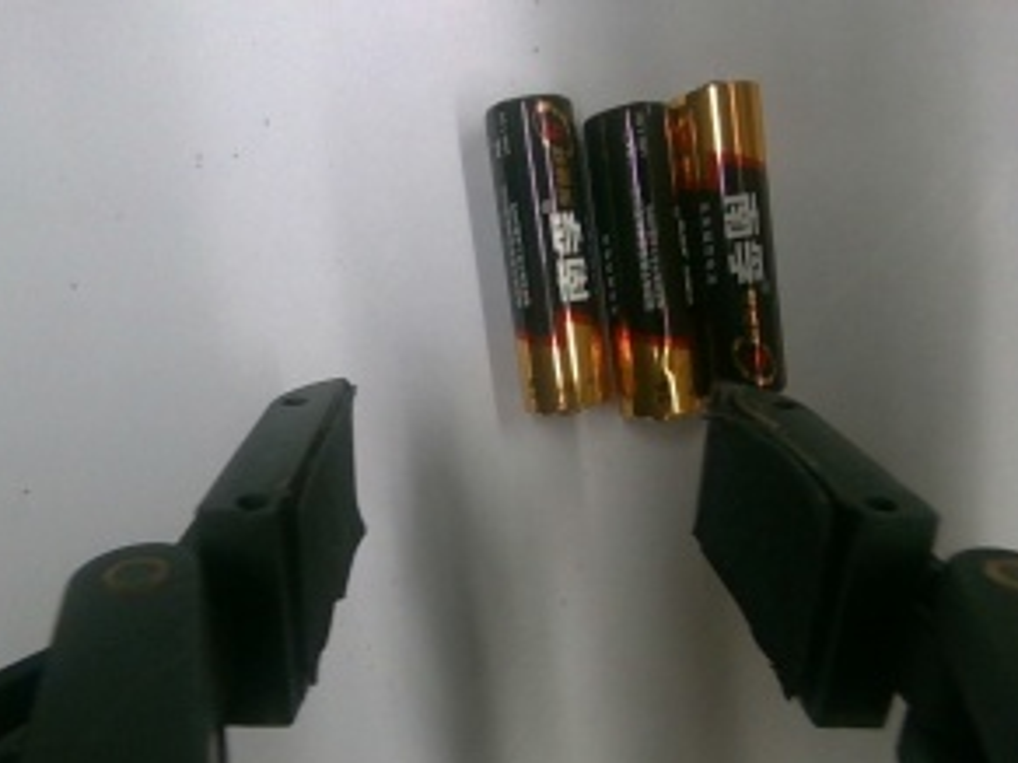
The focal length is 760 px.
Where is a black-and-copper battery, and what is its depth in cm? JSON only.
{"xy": [533, 127], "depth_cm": 11.9}
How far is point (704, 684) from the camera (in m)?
0.143
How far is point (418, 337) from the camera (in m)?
0.132
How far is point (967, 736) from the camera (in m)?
0.062
